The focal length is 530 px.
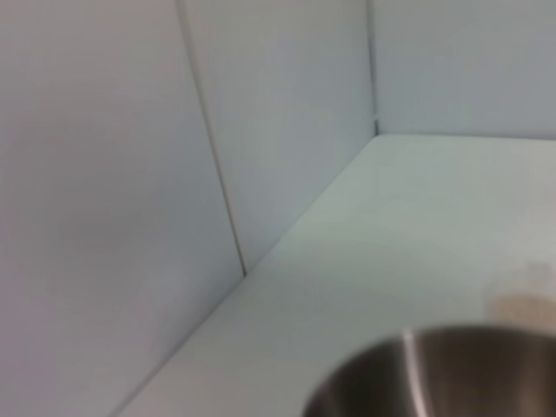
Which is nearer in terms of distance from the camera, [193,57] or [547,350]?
[547,350]

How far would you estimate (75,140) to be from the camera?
1.266 feet

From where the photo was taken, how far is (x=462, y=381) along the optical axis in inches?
14.11

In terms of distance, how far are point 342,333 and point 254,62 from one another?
11.30 inches

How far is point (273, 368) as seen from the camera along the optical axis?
1.541 feet

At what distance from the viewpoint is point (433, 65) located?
30.01 inches

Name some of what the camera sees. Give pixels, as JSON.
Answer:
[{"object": "blurred cup", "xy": [521, 300]}]

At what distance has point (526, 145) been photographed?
732mm

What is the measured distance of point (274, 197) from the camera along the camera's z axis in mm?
626

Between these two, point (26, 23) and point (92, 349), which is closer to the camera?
point (26, 23)

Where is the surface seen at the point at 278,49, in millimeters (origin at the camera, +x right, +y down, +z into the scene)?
(7, -178, 586)

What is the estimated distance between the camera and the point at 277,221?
63.9 centimetres

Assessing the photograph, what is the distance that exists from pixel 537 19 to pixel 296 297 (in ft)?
1.53

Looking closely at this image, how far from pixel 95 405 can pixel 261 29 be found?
391mm

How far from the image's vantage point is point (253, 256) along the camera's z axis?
1.991 feet

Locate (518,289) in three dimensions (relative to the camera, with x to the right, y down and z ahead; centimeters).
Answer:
(22.8, 7.3, 49.6)

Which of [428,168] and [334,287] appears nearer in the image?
[334,287]

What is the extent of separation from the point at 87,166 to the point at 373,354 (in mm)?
246
